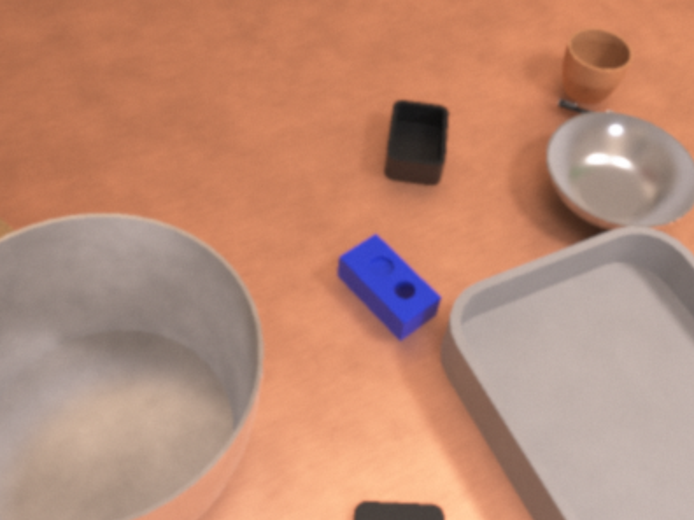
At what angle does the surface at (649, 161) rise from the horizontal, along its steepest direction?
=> 46 deg.
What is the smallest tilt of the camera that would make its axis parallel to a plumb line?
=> 36 deg.
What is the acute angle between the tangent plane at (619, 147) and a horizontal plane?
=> 45 deg.
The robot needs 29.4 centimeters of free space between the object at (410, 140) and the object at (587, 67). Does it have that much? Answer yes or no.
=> No.
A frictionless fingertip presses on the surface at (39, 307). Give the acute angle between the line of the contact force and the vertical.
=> 78 deg.
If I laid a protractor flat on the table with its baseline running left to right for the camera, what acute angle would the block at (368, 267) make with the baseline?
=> 50 deg.
